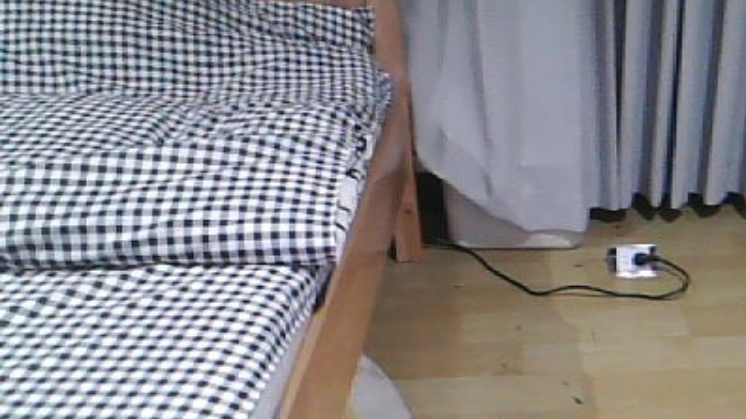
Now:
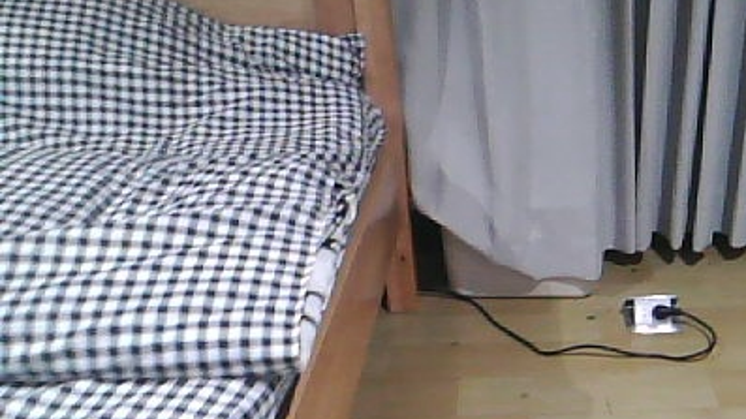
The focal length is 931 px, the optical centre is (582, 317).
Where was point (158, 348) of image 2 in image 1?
[223, 238]
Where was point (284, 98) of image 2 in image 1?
[306, 60]
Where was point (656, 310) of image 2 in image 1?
[637, 258]
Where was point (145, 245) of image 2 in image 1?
[206, 161]
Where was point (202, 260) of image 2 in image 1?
[253, 173]
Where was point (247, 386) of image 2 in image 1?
[293, 271]
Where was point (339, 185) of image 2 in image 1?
[358, 126]
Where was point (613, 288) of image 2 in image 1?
[598, 241]
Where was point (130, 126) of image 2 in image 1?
[173, 83]
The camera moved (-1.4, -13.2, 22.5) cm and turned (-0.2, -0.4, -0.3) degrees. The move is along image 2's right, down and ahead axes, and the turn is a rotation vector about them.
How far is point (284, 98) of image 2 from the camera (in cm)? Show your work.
Match in image 1: (306, 60)
Lens distortion: small
With the camera's turn undone = (306, 60) rotated by (0.2, 0.4, 0.3) degrees = (314, 56)
Shift in y = 56 - 98 = -42 px
Pixels from centre = 56 - 317 = -261 px
Depth = (focal length · move down - pixels from centre · move ahead) / shift = (931 · (-13.2) - (-261) · 22.5) / (-42) = (-12289.2 - (-5872.5)) / (-42) = -6416.7 / (-42) = 152.8 cm
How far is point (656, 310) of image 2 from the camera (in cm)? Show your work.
Match in image 1: (637, 258)
Lens distortion: small
With the camera's turn undone = (637, 258) rotated by (0.2, 0.4, 0.3) degrees = (644, 255)
Shift in y = 255 - 310 = -55 px
Pixels from centre = 255 - 317 = -62 px
Depth = (focal length · move down - pixels from centre · move ahead) / shift = (931 · (-13.2) - (-62) · 22.5) / (-55) = (-12289.2 - (-1395)) / (-55) = -10894.2 / (-55) = 198.1 cm
